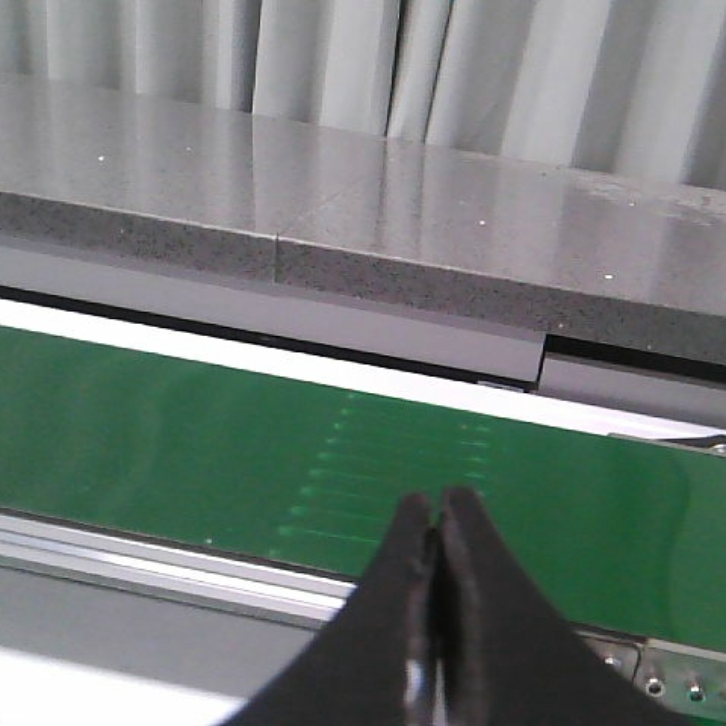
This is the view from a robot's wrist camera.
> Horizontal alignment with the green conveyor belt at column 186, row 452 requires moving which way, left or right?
Left.
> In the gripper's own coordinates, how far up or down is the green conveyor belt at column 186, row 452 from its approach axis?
Down by 9.7 cm.
